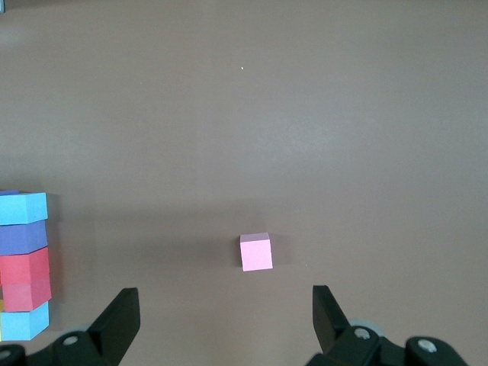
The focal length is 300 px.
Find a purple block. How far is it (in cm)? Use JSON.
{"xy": [19, 239], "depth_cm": 59.4}
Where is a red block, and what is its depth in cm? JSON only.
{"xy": [23, 268], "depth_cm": 59.8}
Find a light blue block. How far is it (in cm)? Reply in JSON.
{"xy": [20, 209], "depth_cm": 58.9}
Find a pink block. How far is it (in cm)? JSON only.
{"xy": [255, 244], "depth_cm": 59.4}
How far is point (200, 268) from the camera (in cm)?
65.7
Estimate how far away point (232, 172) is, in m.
0.641
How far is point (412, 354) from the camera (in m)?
0.094
